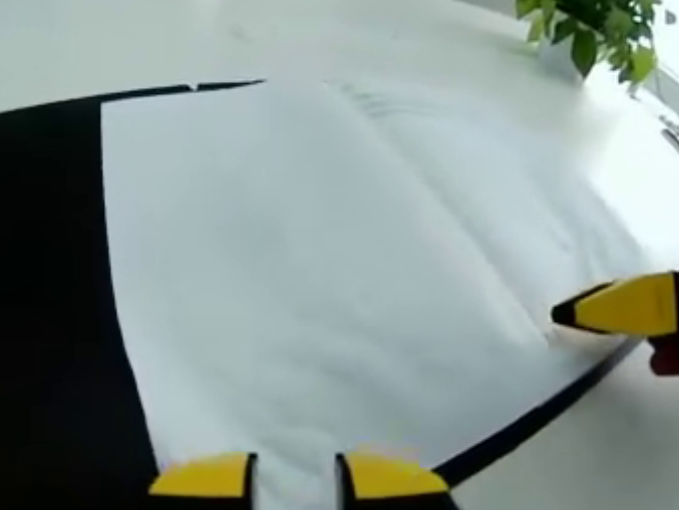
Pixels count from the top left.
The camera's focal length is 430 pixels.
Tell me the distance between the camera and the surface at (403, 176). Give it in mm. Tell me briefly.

Looks like 265 mm.

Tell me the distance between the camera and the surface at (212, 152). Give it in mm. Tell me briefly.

Looks like 244 mm.

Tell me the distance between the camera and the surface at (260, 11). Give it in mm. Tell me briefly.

Looks like 519 mm.

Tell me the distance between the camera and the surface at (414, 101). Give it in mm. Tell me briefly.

Looks like 359 mm.

